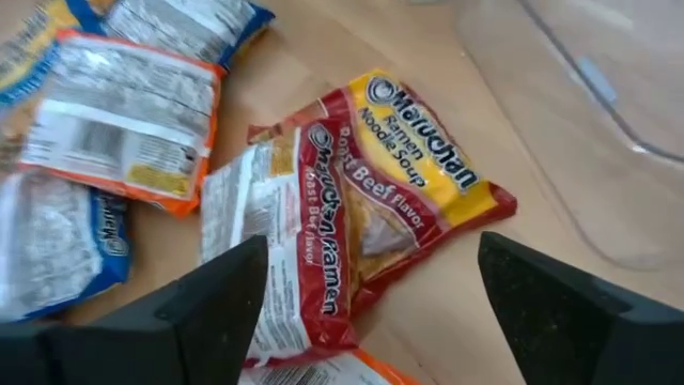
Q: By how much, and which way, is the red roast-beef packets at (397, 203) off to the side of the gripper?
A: 1.9cm to the right
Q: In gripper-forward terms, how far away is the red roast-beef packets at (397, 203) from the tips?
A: about 7.7cm
